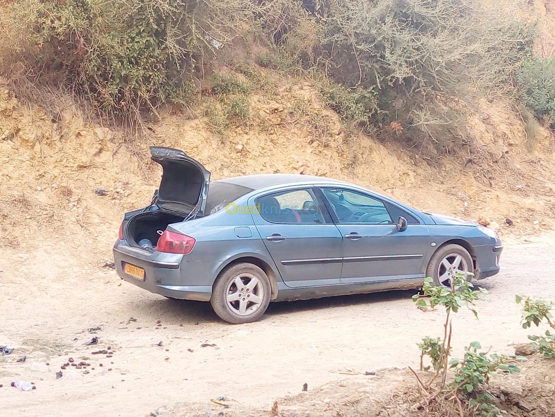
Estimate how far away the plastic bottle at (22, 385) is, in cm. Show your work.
Opposite edges: (11, 383), (33, 388)
True size ~ 17.2 cm
Size in pixels = sqrt((33 - 11)**2 + (388 - 383)**2) = 23 px
Focal length ~ 580 px
Distance = focal length * true size / size in pixels = 580 * 17.2 / 23 = 433.7 cm
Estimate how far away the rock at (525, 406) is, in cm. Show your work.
Opposite edges: (514, 401), (534, 409)
True size ~ 15.1 cm
Size in pixels = sqrt((534 - 514)**2 + (409 - 401)**2) = 22 px
Distance = focal length * true size / size in pixels = 580 * 15.1 / 22 = 398.1 cm
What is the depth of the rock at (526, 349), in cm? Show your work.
Opposite edges: (514, 353), (537, 351)
True size ~ 18.8 cm
Size in pixels = sqrt((537 - 514)**2 + (353 - 351)**2) = 23 px
Distance = focal length * true size / size in pixels = 580 * 18.8 / 23 = 474.1 cm
